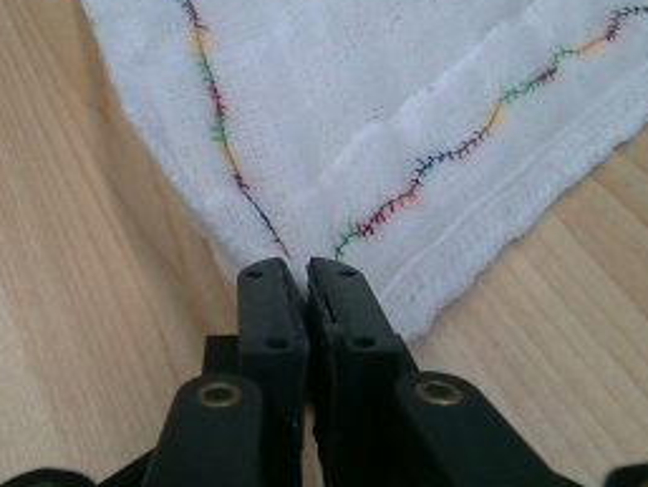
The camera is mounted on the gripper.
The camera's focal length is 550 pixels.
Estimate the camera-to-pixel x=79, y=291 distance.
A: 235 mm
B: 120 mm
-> B
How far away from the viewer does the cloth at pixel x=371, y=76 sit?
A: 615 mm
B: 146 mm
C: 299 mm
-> B
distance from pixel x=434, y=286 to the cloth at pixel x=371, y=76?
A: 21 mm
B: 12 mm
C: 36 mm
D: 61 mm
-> D
